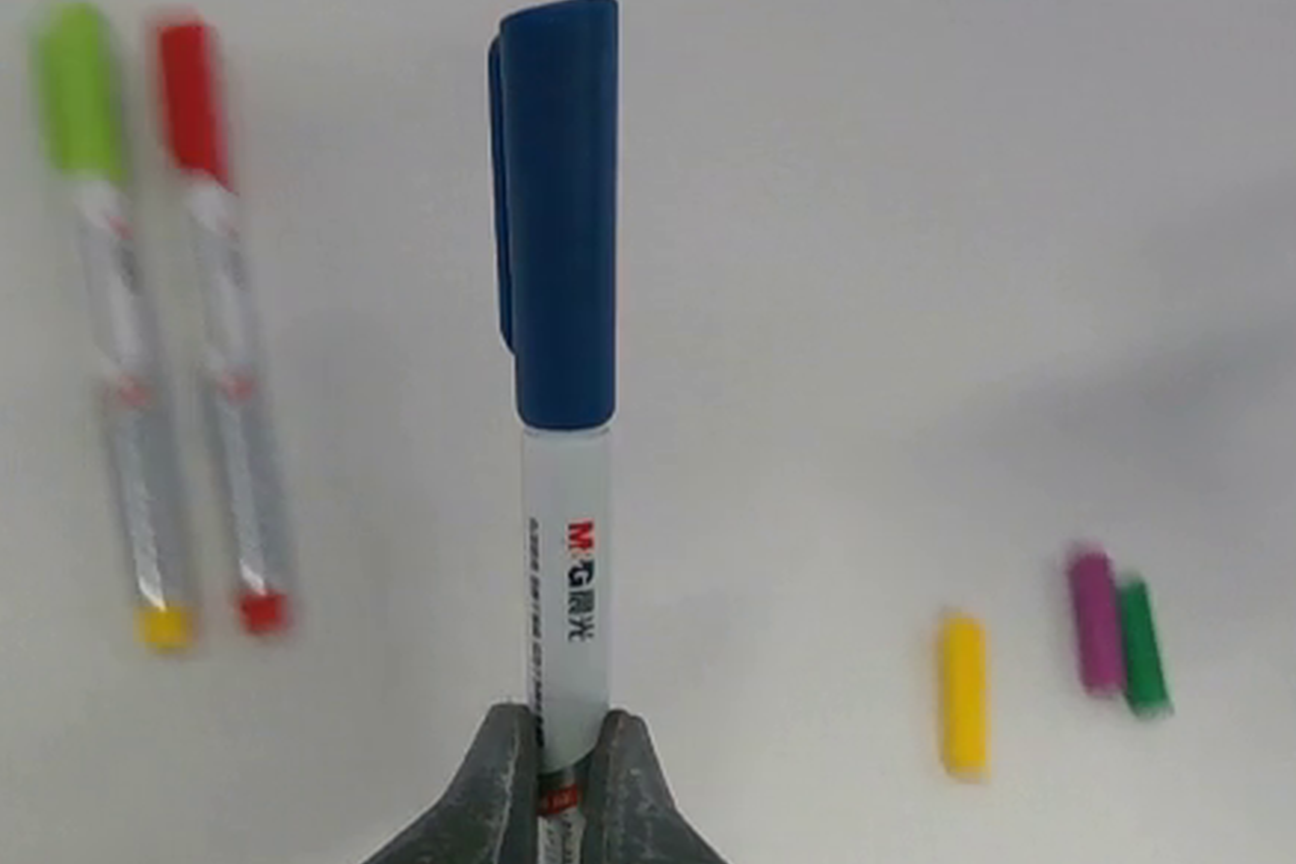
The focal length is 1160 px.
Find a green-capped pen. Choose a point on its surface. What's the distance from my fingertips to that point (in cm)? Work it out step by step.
Where the fingertips would meet: pixel (636, 749), depth ≈ 14.9 cm
Green-capped pen: pixel (75, 54), depth ≈ 24.2 cm
Ahead = object depth - fingertip depth = 24.2 - 14.9 = 9.3 cm
Right of the fingertips ≈ -11.8 cm
Down from the fingertips ≈ -13.4 cm
Total distance = sqrt(ahead^2 + right^2 + down^2) = sqrt(9.3^2 + (-11.8)^2 + (-13.4)^2) = 20.1 cm
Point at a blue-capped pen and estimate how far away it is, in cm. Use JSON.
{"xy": [554, 54], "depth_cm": 10.7}
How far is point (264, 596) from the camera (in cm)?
23.9
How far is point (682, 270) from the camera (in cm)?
31.0
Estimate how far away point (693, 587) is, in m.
0.29
